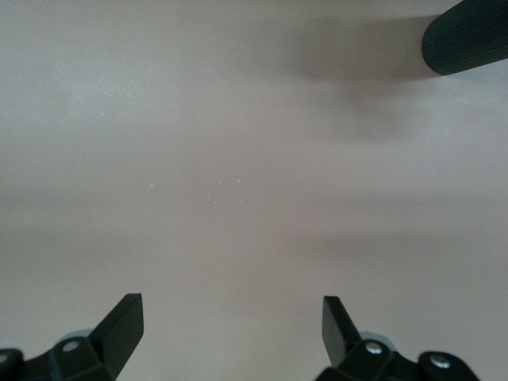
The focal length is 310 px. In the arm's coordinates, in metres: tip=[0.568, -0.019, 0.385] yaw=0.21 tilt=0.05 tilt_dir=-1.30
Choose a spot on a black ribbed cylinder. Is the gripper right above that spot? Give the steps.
Black ribbed cylinder: at (466, 39)
Going straight down, the gripper lands at: (247, 189)
Offset right in the picture ≈ 0.284 m
Offset up in the picture ≈ 0.210 m
Picture right, in the arm's axes = (cos(yaw), sin(yaw)) = (cos(0.21), sin(0.21)) = (0.978, 0.208)
Picture up, in the arm's axes = (-sin(yaw), cos(yaw)) = (-0.208, 0.978)
Move = offset right · picture right + offset up · picture up = 0.284 · (0.978, 0.208) + 0.210 · (-0.208, 0.978) = (0.234, 0.264) m
Goal = tip + move = (0.568, -0.019) + (0.234, 0.264) = (0.802, 0.245) m
Distance to move = √(0.234² + 0.264²) = 0.353 m
Lined up (within 0.02 m)? 0.353 ≥ 0.02, so no
